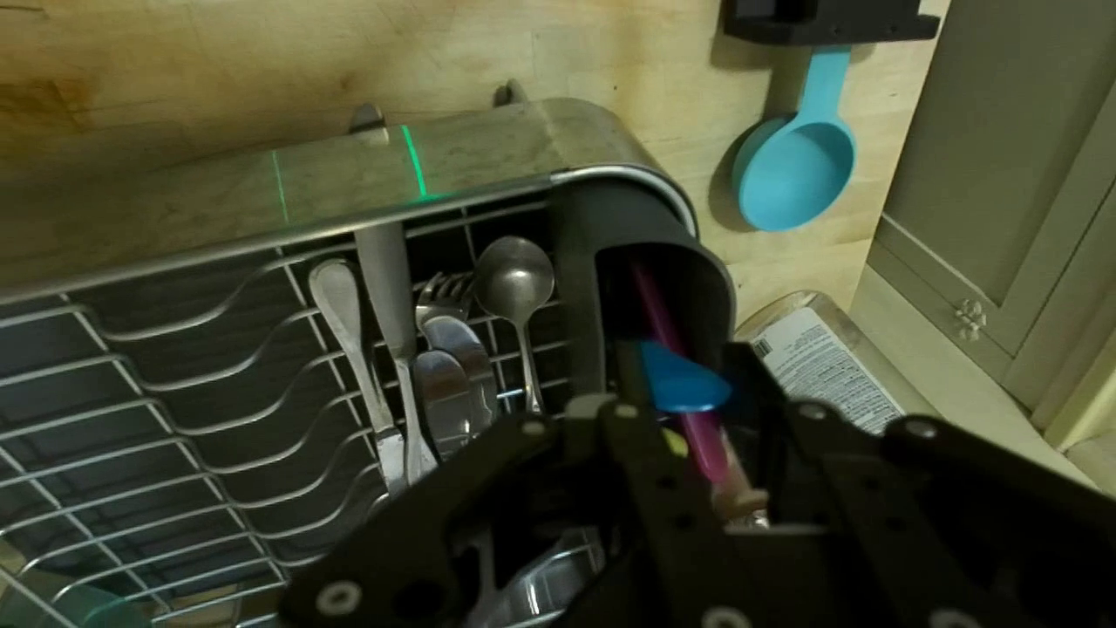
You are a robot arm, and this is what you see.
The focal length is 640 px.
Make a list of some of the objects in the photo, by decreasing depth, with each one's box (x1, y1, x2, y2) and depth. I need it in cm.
- turquoise measuring scoop: [732, 46, 856, 231], 37.9 cm
- metal table knife: [414, 350, 480, 461], 34.7 cm
- metal dish rack: [0, 195, 570, 626], 34.6 cm
- metal table knife: [422, 315, 497, 432], 33.7 cm
- metal fork: [415, 272, 473, 330], 32.0 cm
- metal spoon: [473, 236, 555, 413], 31.2 cm
- metal table knife: [309, 259, 408, 497], 30.0 cm
- metal table knife: [354, 222, 437, 485], 29.6 cm
- dark gray utensil holder: [551, 180, 736, 395], 21.6 cm

